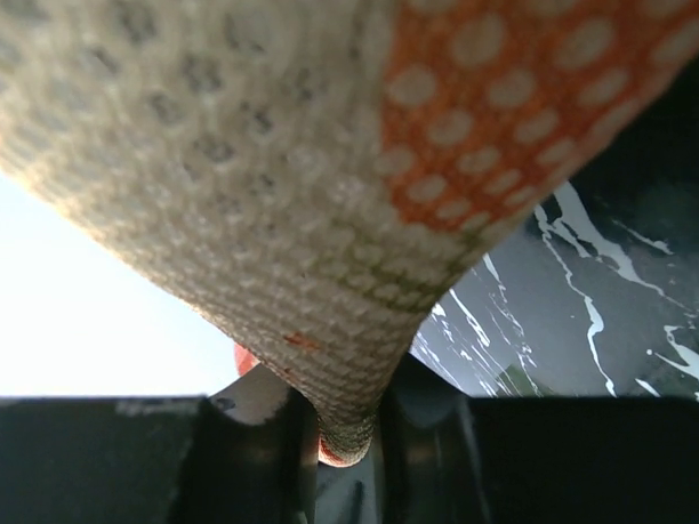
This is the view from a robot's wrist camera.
Question: Does pixel (x=414, y=437) lie beyond 4 centimetres of the camera? (Y/N)
Answer: Y.

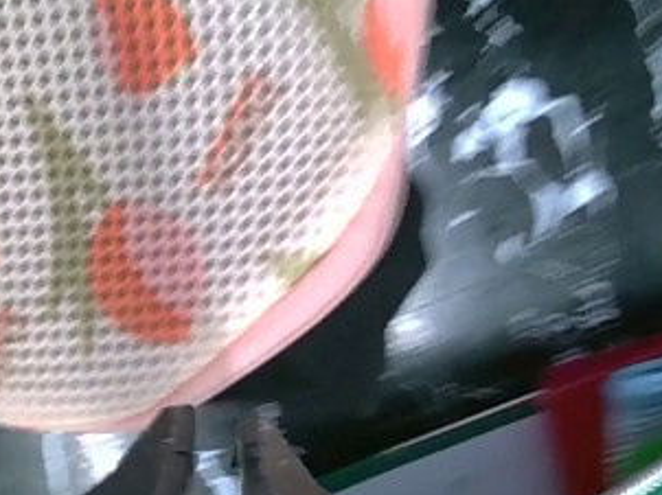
Question: Does pixel (x=224, y=434) lie beyond 10 centimetres of the camera? (Y/N)
Answer: Y.

